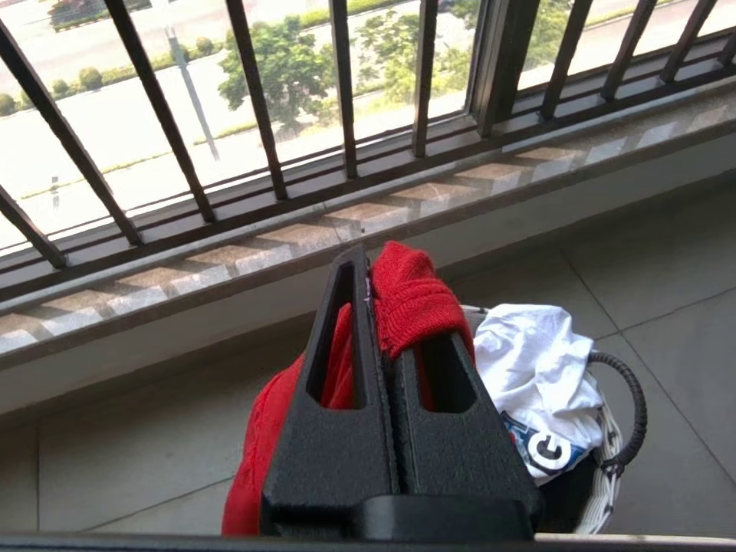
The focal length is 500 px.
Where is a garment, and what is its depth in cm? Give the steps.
Position in the image: (540, 384)
Opposite edges: (509, 304), (585, 454)
Apparent span = √((585 - 509)² + (454 - 304)²) = 168 px
Real span ≈ 21.8 cm
Distance from the camera = focal length × real span / apparent span = 500 × 21.8 / 168 = 64.9 cm
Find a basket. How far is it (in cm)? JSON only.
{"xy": [580, 516], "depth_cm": 60.0}
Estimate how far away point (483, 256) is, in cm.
110.9
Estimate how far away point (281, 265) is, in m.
0.913
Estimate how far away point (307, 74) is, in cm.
75.2
